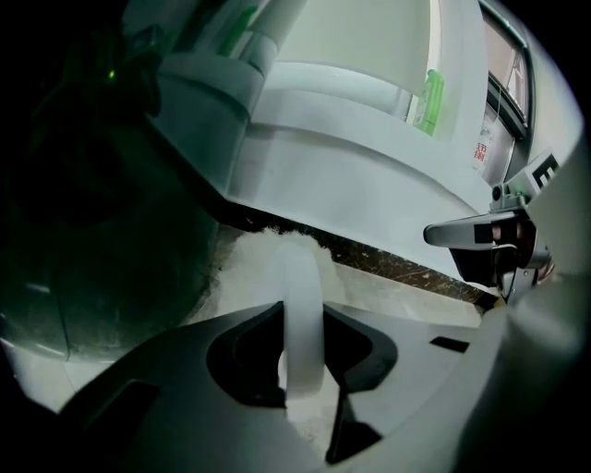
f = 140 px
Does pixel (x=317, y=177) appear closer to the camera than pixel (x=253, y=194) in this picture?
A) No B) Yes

B

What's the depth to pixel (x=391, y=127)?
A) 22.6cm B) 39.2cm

A

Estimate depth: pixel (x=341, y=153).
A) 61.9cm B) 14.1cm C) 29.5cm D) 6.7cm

C

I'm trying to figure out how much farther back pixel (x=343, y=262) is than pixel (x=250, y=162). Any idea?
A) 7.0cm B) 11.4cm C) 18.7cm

A

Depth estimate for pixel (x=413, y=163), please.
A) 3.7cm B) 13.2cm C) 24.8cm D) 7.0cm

C

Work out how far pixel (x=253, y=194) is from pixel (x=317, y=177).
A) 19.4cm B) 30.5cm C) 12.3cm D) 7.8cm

A

